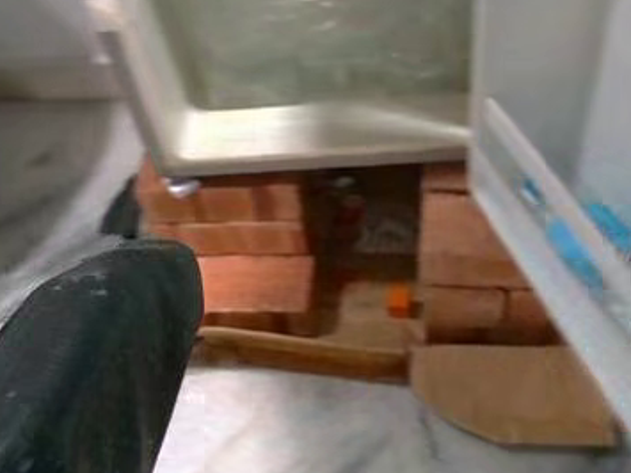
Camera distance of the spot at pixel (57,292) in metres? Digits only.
0.081
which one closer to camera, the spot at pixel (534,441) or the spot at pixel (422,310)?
spot at pixel (534,441)
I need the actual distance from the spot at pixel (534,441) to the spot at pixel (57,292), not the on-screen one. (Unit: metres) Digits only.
0.809
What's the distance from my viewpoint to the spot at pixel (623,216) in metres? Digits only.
0.563
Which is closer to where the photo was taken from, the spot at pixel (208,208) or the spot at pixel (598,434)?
spot at pixel (598,434)
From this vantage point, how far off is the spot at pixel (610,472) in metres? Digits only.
0.798
